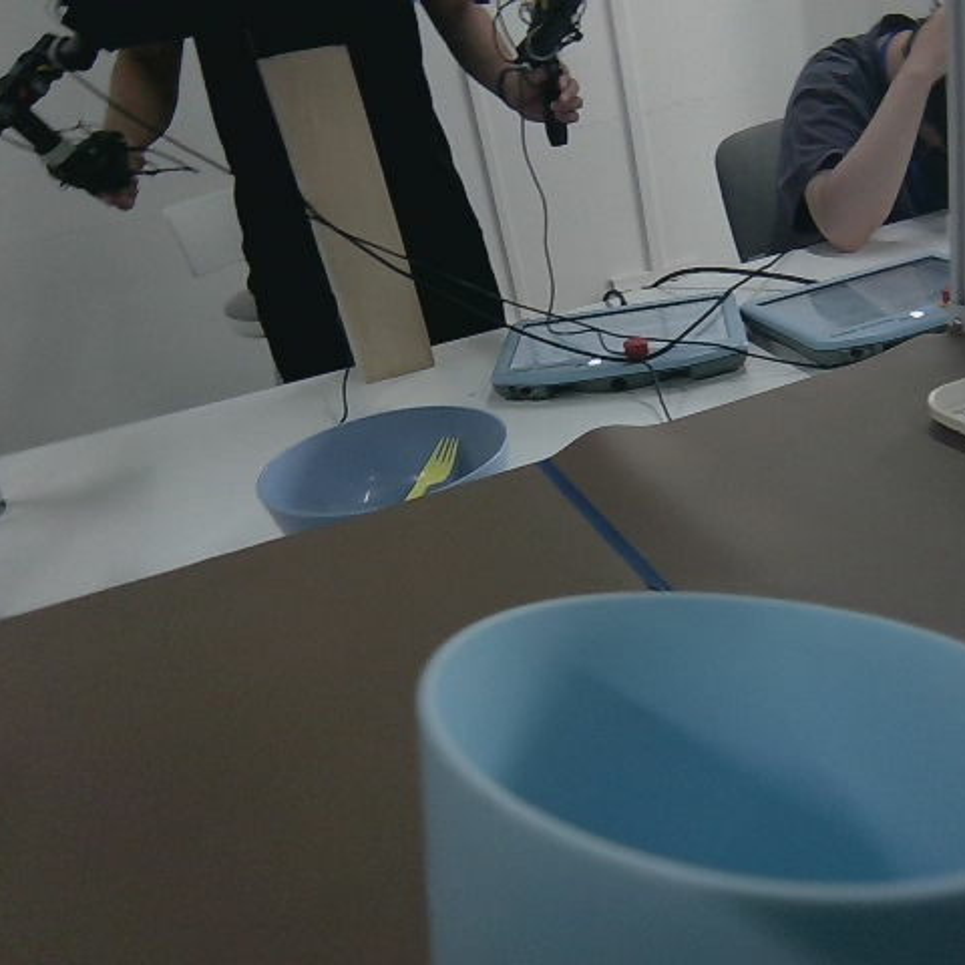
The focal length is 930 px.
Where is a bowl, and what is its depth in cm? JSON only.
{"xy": [356, 467], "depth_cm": 79.1}
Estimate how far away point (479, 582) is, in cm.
53.3
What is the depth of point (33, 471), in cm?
108.1
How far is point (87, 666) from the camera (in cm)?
51.0
